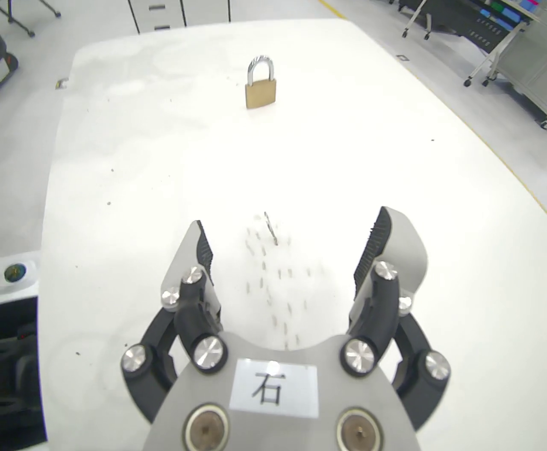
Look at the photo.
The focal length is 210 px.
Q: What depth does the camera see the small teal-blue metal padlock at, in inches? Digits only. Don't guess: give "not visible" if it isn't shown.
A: not visible
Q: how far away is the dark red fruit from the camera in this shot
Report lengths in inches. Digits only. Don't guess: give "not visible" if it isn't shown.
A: not visible
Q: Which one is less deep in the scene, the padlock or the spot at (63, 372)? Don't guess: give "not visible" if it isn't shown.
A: spot at (63, 372)
